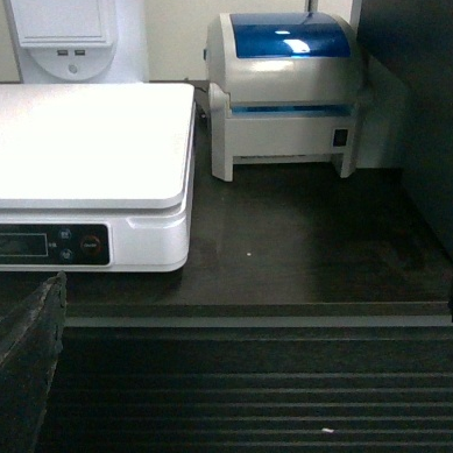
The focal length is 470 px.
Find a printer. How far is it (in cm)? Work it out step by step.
Pixel: (287, 73)
Endpoints: (209, 98), (367, 92)
Size in pixels = sqrt((367 - 209)^2 + (98 - 92)^2) = 158 px
True size: about 17.2 cm
Distance from the camera = focal length * true size / size in pixels = 470 * 17.2 / 158 = 51.2 cm
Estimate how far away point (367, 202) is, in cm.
52.7
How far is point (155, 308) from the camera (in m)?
0.394
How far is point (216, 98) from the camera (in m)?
0.510
